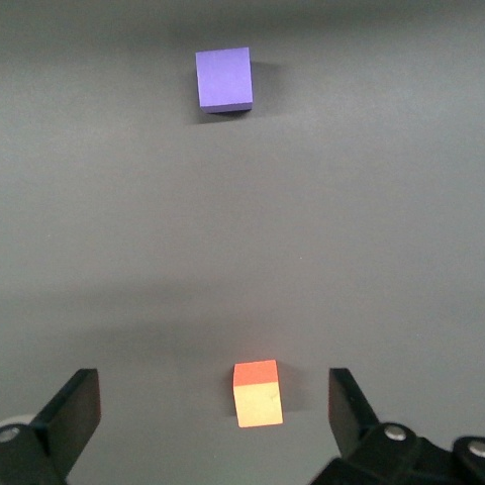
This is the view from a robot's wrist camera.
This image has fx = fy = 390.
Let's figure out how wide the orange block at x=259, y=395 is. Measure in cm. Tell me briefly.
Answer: roughly 6.3 centimetres
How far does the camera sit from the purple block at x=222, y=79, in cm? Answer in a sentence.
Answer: It's about 44.6 centimetres away.
